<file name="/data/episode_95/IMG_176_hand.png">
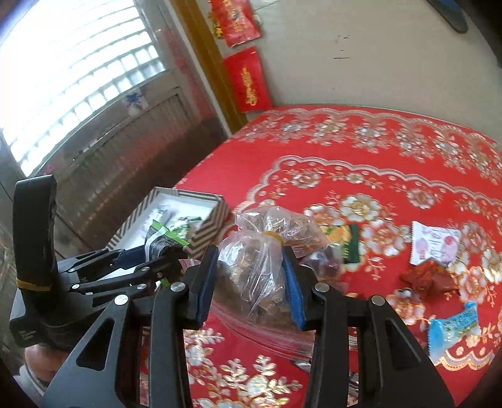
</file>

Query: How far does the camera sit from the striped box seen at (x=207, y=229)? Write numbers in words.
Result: Twenty-eight centimetres.
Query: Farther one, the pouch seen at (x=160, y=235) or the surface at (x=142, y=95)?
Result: The surface at (x=142, y=95).
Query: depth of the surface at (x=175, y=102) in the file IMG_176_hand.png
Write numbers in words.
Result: Sixty centimetres.
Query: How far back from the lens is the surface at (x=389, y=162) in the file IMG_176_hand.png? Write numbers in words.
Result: Twenty-seven centimetres.
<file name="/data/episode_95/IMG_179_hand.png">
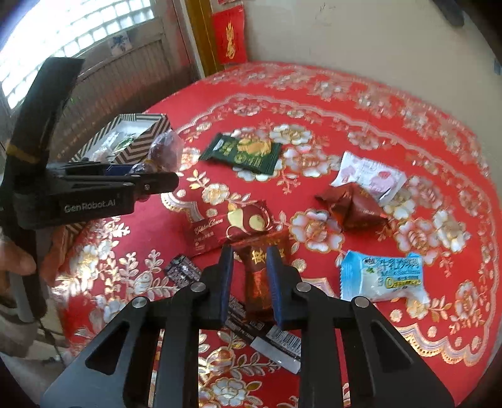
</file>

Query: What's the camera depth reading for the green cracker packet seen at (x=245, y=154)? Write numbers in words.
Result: Twenty-two centimetres.
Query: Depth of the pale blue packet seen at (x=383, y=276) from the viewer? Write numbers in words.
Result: Eleven centimetres.
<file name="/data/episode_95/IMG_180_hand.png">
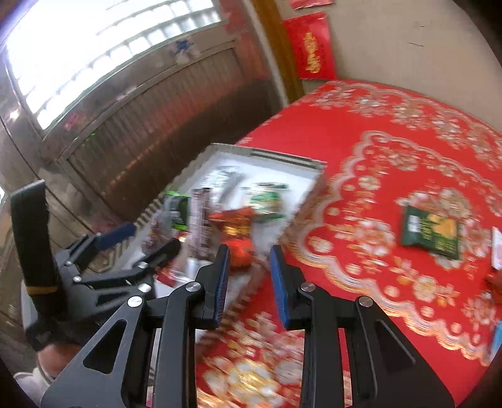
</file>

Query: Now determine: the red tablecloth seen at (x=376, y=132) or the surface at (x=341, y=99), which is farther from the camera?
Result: The surface at (x=341, y=99).
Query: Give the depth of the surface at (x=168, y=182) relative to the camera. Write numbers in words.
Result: Fifty-five centimetres.
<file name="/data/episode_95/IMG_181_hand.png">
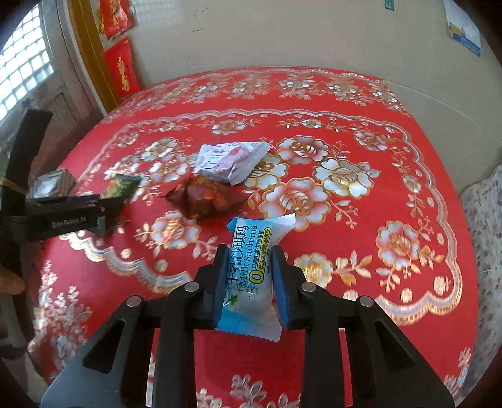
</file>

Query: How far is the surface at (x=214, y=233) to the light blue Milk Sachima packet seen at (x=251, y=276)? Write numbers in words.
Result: Seven centimetres.
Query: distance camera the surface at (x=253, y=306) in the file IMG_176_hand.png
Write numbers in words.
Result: Ten centimetres.
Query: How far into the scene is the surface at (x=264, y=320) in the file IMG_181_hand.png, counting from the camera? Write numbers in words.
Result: Ten centimetres.
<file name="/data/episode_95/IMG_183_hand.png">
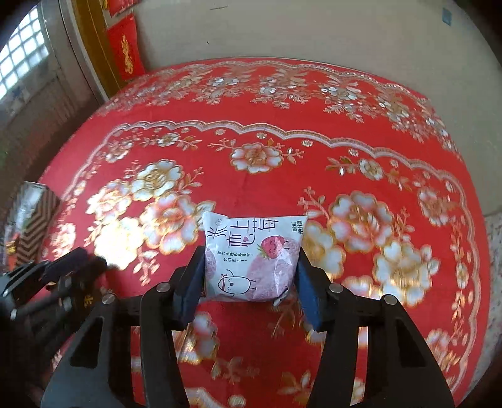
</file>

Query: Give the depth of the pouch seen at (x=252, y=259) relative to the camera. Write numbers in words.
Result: Ten centimetres.
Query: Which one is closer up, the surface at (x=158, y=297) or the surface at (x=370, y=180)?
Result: The surface at (x=158, y=297).
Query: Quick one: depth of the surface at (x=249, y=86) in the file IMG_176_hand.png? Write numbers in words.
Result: Sixty-four centimetres.
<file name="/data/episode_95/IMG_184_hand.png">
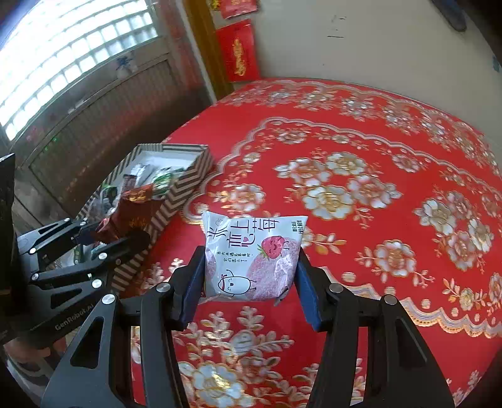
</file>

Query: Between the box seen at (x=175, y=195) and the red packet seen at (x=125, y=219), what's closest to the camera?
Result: The red packet.
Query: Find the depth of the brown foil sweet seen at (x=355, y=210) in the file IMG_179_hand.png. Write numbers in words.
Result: Fourteen centimetres.
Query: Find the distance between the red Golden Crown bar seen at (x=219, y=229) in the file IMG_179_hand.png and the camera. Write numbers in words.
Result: Seventeen centimetres.
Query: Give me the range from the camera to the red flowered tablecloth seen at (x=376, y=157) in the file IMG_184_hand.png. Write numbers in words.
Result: Twenty-four centimetres.
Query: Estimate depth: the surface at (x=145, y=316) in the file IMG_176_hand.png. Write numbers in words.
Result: Six centimetres.
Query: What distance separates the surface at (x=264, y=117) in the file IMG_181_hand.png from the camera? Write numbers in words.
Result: Twenty-six centimetres.
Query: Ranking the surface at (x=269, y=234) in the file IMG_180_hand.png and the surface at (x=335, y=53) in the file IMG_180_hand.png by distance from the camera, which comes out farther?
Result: The surface at (x=335, y=53) in the file IMG_180_hand.png.
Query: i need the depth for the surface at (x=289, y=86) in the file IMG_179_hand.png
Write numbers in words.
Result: Thirty-six centimetres.
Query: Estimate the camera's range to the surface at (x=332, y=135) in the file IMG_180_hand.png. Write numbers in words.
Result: Thirty-one centimetres.
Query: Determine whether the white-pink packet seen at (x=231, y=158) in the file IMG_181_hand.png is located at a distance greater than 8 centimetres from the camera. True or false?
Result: True.
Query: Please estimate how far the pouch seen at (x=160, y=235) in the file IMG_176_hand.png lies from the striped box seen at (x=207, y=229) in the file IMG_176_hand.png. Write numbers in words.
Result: Eleven centimetres.
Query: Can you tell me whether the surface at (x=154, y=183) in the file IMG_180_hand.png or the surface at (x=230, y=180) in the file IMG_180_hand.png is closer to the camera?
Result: The surface at (x=230, y=180) in the file IMG_180_hand.png.
